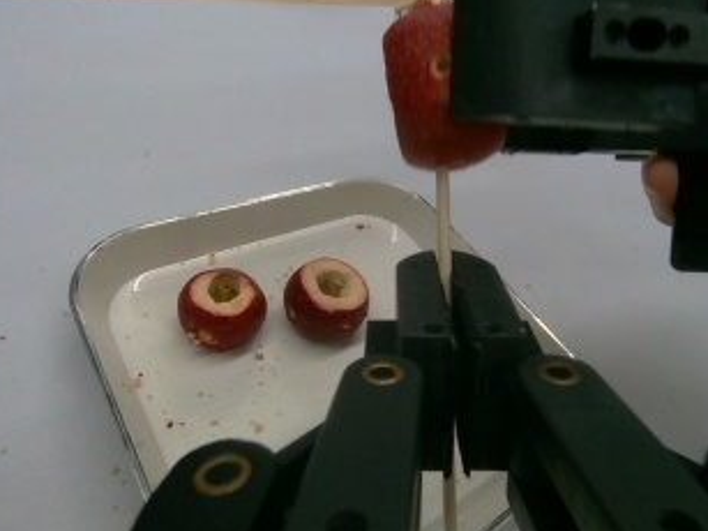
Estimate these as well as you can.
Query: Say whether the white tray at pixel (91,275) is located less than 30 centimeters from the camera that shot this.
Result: yes
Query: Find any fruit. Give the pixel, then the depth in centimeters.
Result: (420,93), 8.8 centimeters
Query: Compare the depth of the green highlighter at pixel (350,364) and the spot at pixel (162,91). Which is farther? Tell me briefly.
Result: I don't see any green highlighter in this image.
